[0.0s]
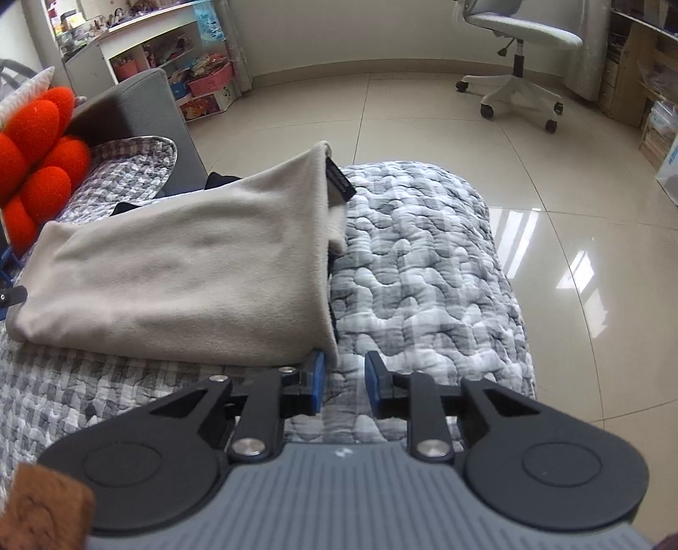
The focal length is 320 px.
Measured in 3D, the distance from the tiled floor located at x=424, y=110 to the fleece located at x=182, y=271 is 1343 mm.
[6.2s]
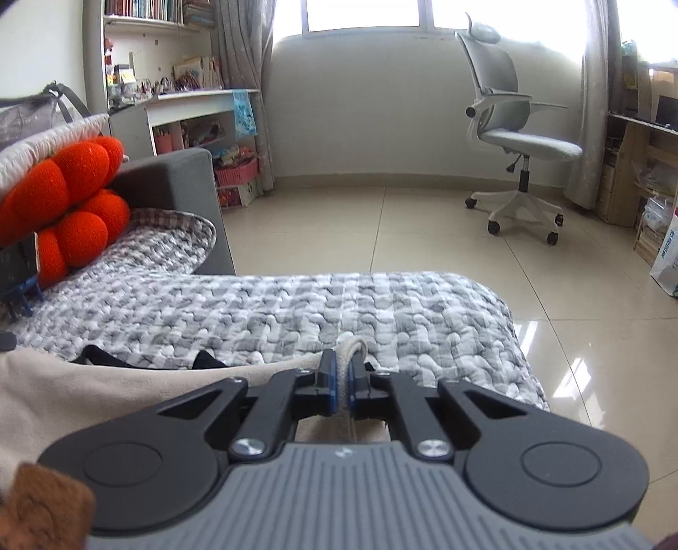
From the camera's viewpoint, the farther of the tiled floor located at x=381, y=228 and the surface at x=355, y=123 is the surface at x=355, y=123.
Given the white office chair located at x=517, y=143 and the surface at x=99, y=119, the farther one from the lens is the white office chair located at x=517, y=143.
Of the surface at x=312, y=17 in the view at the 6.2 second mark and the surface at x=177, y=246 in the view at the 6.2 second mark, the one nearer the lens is the surface at x=177, y=246 in the view at the 6.2 second mark.
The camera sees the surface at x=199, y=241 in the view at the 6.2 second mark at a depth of 620 mm.
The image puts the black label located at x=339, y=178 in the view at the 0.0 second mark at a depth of 223 mm.
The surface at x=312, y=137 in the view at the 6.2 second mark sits 1921 mm from the camera.
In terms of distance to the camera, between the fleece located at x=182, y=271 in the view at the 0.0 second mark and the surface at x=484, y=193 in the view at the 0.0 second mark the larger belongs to the surface at x=484, y=193 in the view at the 0.0 second mark.
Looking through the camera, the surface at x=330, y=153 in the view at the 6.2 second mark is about 1964 mm away.
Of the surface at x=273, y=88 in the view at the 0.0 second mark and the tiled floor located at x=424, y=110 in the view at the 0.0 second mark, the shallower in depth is the tiled floor located at x=424, y=110 in the view at the 0.0 second mark.
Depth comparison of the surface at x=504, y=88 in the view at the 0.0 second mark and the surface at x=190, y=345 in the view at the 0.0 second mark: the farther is the surface at x=504, y=88 in the view at the 0.0 second mark.
